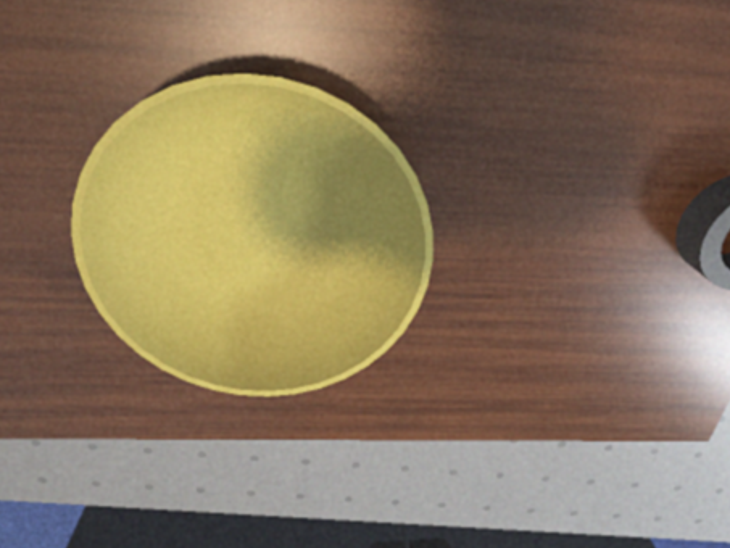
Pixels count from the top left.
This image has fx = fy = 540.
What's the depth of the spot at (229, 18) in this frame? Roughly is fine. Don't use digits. twenty centimetres
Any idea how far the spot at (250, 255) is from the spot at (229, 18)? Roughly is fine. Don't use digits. ten centimetres
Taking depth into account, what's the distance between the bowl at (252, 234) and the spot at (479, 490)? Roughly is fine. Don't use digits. twenty-two centimetres
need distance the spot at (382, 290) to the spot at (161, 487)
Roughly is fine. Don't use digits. nineteen centimetres
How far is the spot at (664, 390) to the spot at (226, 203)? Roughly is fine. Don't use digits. twenty-six centimetres
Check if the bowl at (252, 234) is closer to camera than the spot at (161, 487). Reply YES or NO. YES
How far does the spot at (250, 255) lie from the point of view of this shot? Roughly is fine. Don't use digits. twenty-four centimetres
